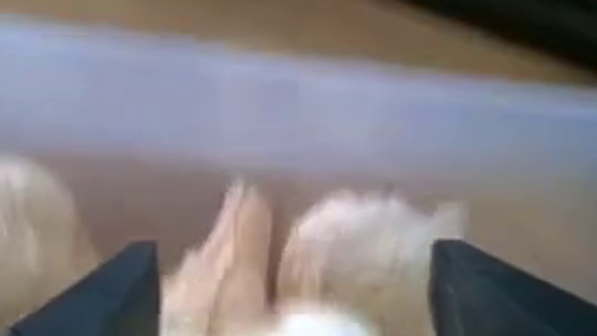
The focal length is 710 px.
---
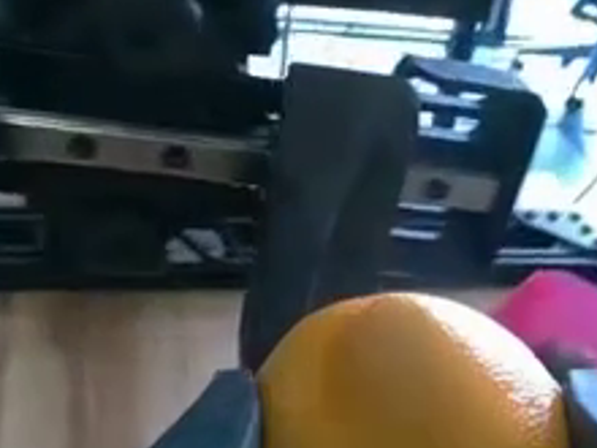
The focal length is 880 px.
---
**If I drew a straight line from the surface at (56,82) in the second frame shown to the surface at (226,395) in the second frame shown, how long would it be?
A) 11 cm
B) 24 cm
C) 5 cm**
A

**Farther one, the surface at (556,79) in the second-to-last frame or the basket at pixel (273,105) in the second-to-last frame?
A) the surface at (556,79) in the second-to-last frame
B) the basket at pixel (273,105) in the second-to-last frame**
A

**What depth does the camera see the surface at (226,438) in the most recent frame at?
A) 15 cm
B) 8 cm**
B

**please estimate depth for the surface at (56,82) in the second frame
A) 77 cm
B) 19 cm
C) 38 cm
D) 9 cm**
B

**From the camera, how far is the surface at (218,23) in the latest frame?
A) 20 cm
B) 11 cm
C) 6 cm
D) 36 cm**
A

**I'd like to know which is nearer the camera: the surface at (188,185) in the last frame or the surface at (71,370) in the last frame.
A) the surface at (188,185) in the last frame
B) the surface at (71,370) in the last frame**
A

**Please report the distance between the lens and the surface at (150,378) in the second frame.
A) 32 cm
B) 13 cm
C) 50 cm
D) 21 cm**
C

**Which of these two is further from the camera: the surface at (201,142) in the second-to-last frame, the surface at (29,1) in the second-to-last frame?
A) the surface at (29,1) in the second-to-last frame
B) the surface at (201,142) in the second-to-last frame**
A

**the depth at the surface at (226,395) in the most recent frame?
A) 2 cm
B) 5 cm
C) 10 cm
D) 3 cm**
C

